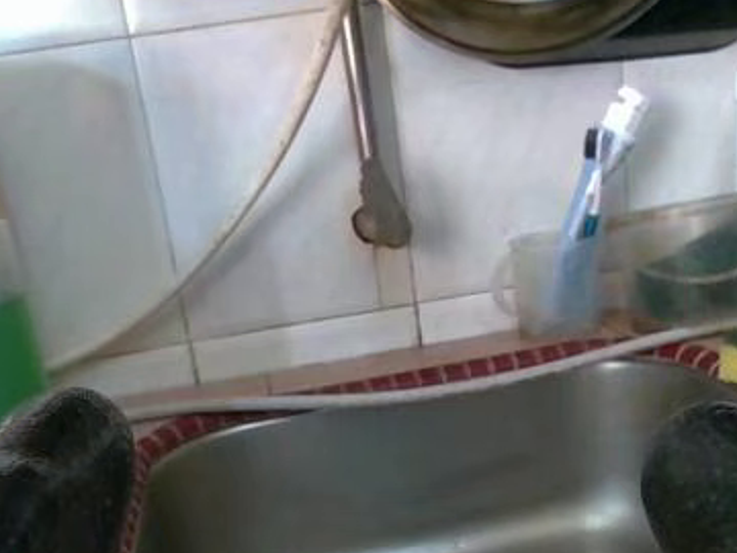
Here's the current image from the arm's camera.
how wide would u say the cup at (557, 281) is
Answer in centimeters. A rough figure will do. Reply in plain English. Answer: To grasp the cup at (557, 281), the gripper must open about 9 cm.
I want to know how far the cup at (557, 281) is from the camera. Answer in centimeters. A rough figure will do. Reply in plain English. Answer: The camera is separated from the cup at (557, 281) by 65 cm.
